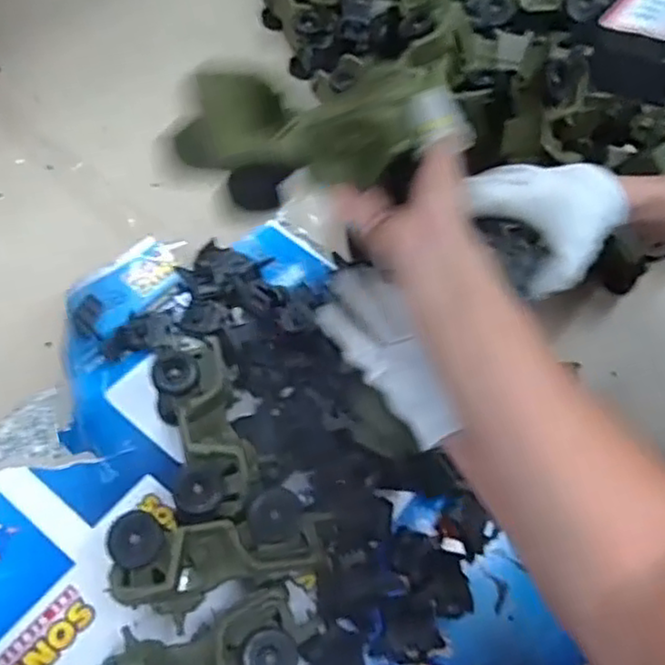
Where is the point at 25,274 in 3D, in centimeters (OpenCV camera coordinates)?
(-33.9, -6.4, 75.9)

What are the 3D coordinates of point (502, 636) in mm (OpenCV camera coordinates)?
(153, 273, 618)

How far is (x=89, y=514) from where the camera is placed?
0.628 m

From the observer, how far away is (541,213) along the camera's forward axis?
0.527 m

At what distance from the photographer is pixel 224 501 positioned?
1.917ft

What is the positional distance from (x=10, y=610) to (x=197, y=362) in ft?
0.852

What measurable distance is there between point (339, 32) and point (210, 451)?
1.990 ft

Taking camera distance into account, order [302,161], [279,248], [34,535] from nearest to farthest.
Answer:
[302,161] → [34,535] → [279,248]

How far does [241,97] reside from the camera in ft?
1.416

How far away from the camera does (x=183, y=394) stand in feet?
2.071

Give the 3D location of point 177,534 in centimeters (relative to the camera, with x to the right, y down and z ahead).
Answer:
(-12.3, 16.1, 54.6)

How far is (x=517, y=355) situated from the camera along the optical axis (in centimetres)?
36.6

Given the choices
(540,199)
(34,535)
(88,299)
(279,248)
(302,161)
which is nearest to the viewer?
(302,161)

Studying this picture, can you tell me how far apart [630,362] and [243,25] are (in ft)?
2.334

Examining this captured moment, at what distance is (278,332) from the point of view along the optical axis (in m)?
0.708

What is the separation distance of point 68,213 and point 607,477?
26.46 inches

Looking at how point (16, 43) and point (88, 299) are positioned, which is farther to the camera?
point (16, 43)

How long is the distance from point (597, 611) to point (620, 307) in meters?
0.588

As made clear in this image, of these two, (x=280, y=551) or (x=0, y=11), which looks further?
(x=0, y=11)

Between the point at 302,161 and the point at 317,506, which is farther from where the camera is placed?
the point at 317,506

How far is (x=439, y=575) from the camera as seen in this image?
0.631 metres

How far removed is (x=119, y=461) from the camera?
2.158 feet

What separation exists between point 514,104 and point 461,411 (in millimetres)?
516
